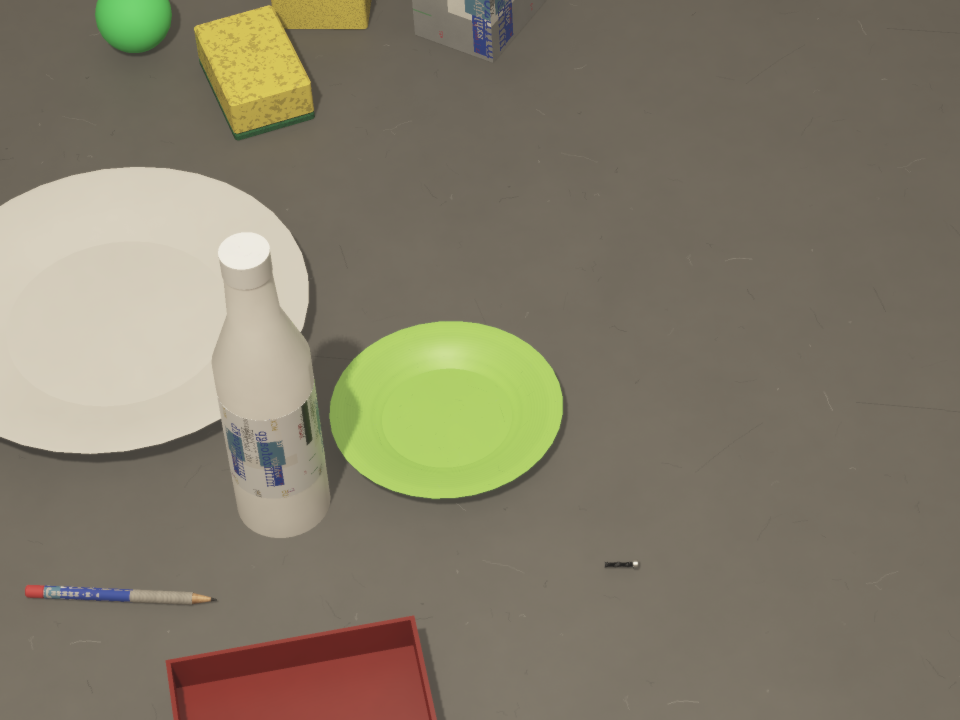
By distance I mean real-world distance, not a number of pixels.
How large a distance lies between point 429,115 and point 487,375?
0.262m

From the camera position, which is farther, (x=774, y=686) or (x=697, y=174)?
(x=697, y=174)

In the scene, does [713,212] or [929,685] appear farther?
[713,212]

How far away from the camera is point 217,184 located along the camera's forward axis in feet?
6.249

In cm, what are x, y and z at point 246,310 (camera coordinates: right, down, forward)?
(-13.6, -2.9, 158.3)

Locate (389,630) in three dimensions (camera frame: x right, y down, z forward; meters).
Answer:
(-0.055, 0.164, 1.640)

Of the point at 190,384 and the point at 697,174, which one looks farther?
the point at 697,174

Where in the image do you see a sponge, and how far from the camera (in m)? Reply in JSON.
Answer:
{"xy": [254, 72], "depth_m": 1.959}

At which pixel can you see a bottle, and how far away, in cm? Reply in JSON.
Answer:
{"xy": [267, 399], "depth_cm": 162.0}

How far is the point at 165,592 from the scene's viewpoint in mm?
1685

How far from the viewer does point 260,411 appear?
5.340 feet

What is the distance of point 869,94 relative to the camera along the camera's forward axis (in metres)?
1.967

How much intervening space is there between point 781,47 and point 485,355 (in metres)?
0.377

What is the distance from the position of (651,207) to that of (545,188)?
0.254 feet

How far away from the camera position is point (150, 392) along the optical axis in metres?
1.801

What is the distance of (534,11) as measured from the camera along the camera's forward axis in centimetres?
204.0

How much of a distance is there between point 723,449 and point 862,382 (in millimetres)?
109

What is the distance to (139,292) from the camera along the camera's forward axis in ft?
6.113

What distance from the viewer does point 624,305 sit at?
1840 millimetres
